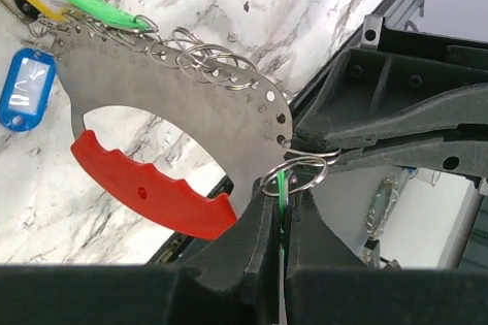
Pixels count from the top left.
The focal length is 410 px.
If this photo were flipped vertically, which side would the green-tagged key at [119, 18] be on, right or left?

left

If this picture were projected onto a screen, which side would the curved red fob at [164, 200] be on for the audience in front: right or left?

left

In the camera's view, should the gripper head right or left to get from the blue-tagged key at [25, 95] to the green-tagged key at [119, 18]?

right

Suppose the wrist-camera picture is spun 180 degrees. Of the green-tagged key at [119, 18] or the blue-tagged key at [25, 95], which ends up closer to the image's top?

the blue-tagged key

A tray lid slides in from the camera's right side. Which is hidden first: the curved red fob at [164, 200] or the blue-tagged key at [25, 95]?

the curved red fob

